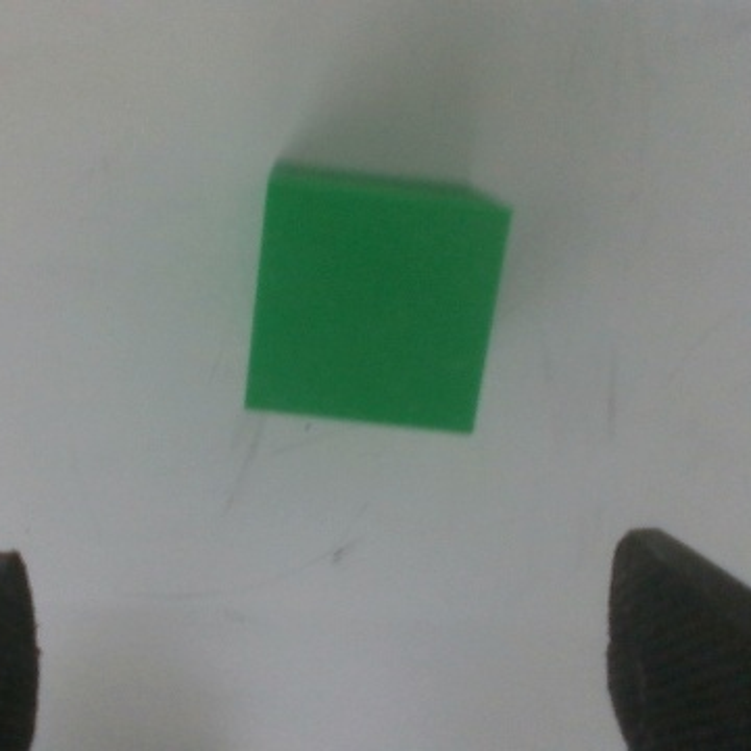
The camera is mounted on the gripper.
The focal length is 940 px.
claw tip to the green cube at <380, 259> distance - 9.4cm.
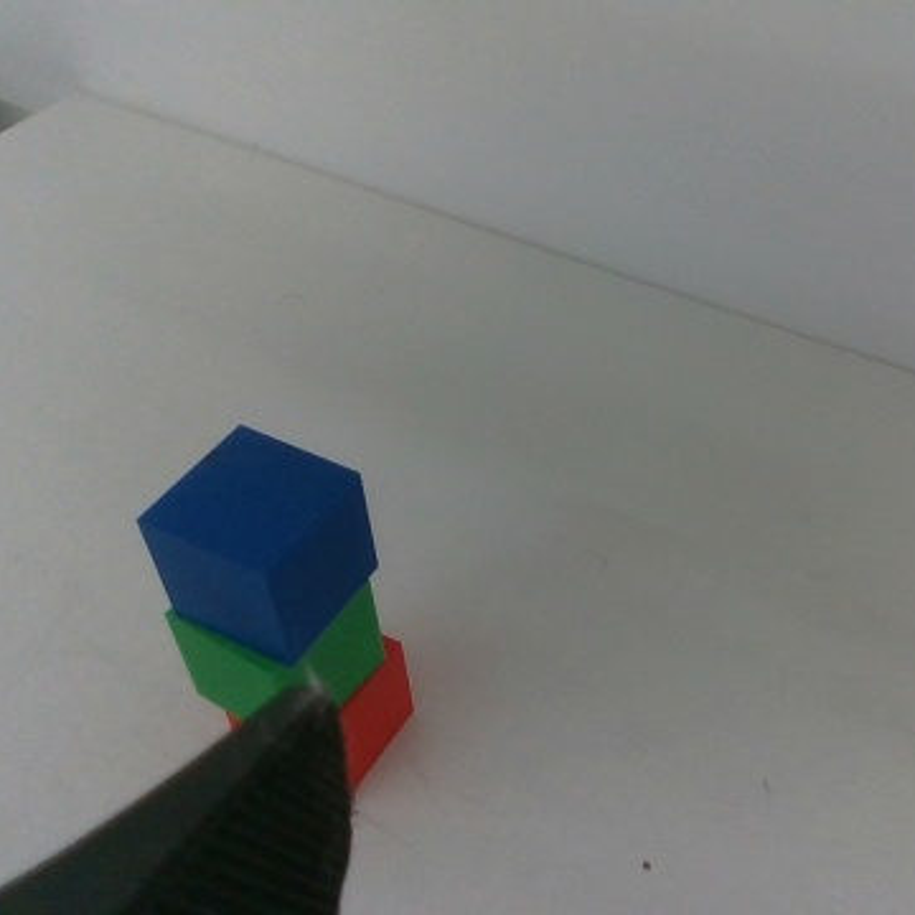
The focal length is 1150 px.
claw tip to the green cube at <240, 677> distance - 33.8cm.
